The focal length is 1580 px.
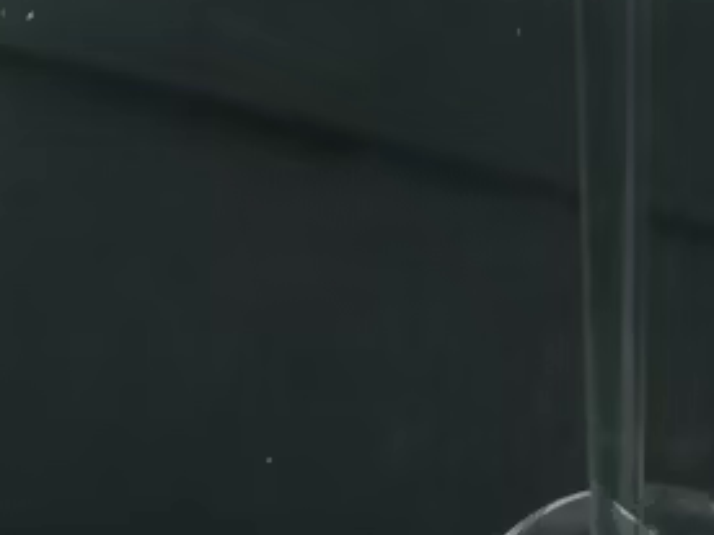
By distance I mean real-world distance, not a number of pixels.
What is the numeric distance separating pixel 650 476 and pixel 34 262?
0.202 m

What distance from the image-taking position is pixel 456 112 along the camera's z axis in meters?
0.542

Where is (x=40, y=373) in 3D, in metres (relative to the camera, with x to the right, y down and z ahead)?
(-0.092, 0.031, 0.460)

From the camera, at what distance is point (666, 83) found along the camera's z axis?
0.548 m

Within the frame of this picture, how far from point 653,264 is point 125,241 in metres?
0.165

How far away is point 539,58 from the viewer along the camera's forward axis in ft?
1.846

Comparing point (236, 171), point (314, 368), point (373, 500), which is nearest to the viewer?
point (373, 500)

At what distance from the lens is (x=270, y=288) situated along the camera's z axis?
48.2cm

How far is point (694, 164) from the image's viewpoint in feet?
1.692

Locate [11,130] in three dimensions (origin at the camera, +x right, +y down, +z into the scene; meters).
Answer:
(-0.118, -0.047, 0.545)

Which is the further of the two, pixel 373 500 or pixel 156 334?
pixel 156 334

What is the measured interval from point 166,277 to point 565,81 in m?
0.162

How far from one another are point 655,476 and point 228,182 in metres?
0.178

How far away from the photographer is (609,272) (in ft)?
1.552

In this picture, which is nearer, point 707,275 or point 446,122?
point 707,275

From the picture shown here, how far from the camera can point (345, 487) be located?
42.3cm

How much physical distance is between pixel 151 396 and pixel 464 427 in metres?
0.090

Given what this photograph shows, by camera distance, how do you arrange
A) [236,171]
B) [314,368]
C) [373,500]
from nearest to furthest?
1. [373,500]
2. [314,368]
3. [236,171]

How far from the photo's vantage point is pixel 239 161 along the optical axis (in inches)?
20.78

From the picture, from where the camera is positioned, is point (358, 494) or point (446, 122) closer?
point (358, 494)

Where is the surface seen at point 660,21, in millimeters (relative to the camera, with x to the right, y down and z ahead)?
(111, -90, 576)

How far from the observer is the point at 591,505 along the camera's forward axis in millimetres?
296
